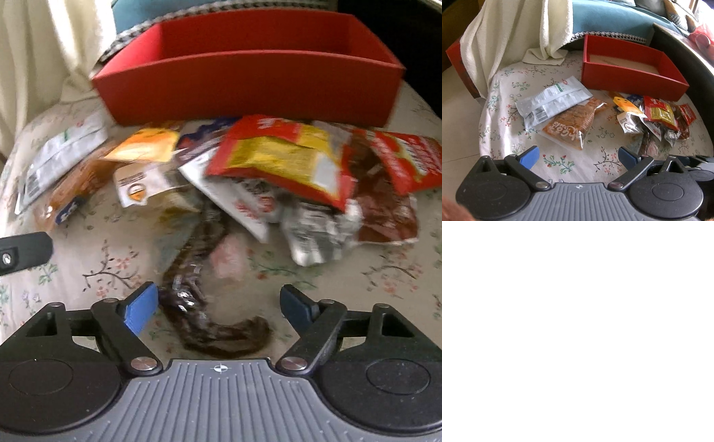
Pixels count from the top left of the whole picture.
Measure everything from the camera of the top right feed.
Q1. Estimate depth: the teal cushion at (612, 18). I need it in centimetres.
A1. Relative to the camera, the teal cushion at (612, 18) sits at a depth of 29.9 centimetres.

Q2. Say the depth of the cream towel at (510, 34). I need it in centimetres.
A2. The estimated depth of the cream towel at (510, 34) from the camera is 24.1 centimetres.

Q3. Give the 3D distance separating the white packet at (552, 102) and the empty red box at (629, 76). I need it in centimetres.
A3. A string stretched from the white packet at (552, 102) to the empty red box at (629, 76) would measure 16.7 centimetres.

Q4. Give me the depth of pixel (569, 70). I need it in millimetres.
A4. The distance between the lens and pixel (569, 70) is 323 millimetres.

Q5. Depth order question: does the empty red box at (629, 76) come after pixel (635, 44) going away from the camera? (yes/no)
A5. No

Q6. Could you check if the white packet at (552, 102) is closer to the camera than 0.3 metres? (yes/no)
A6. Yes

